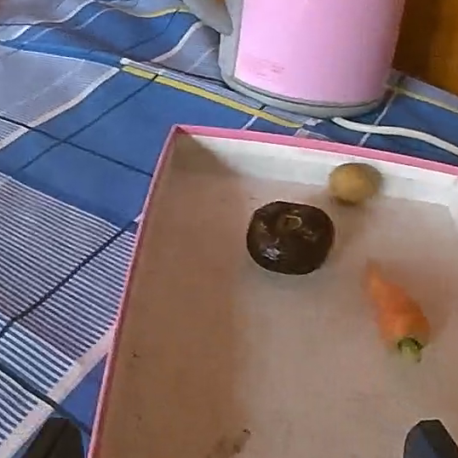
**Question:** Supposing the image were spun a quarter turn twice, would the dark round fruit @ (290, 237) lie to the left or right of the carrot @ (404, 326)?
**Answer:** right

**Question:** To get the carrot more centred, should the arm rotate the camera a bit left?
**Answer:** no

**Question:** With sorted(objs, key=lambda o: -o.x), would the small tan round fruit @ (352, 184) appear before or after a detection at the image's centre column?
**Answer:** before

